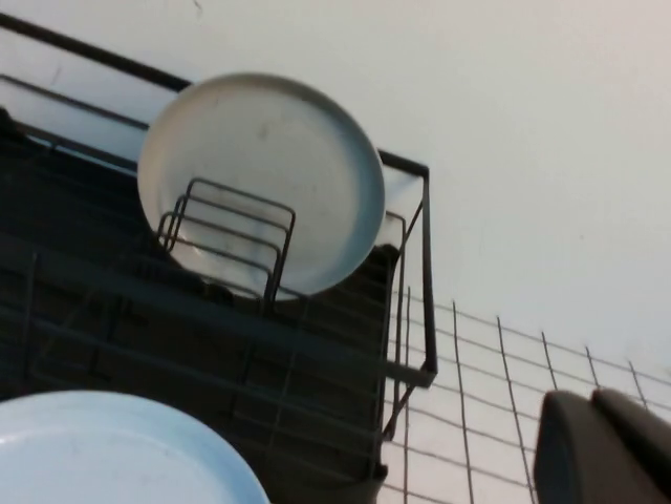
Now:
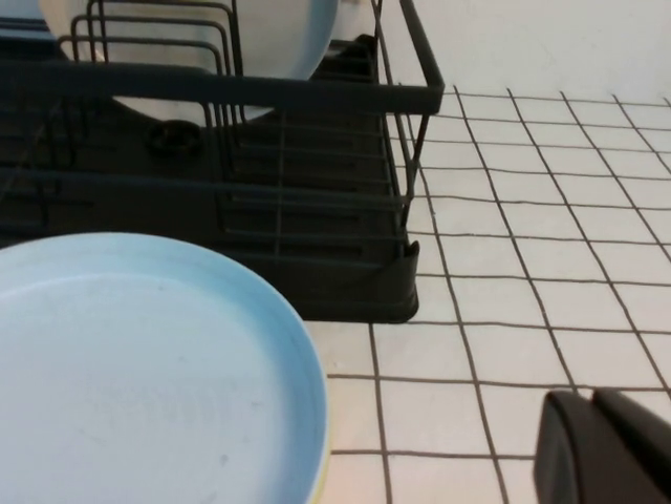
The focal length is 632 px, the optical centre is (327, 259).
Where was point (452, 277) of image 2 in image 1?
[409, 494]
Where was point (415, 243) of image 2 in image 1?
[385, 465]
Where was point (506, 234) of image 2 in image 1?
[464, 463]
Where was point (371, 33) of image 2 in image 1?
[396, 246]
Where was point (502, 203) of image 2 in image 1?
[468, 431]
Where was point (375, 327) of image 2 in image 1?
out of view
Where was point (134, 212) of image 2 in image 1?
[164, 371]
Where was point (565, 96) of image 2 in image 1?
[545, 337]
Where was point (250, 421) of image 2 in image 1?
out of view
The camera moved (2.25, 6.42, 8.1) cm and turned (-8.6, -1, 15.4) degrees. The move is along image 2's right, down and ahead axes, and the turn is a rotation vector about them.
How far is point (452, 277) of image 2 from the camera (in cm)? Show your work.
In image 1: (409, 494)
Lens distortion: small
Without the rotation = (409, 494) rotated by (8.6, 1, -15.4) degrees = (462, 363)
Parallax in y = 363 − 277 = 86 px
Pixels from centre = 363 − 259 = 104 px
Depth = (focal length × move down − pixels from centre × move ahead) / parallax = (632 × 6.42 − 104 × 8.1) / 86 = (4057.44 − 842.4) / 86 = 3215.04 / 86 = 37.4 cm
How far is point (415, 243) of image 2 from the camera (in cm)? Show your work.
In image 1: (385, 465)
Lens distortion: small
Without the rotation = (385, 465) rotated by (8.6, 1, -15.4) degrees = (432, 342)
Parallax in y = 342 − 243 = 99 px
Pixels from centre = 342 − 259 = 83 px
Depth = (focal length × move down − pixels from centre × move ahead) / parallax = (632 × 6.42 − 83 × 8.1) / 99 = (4057.44 − 672.3) / 99 = 3385.14 / 99 = 34.2 cm
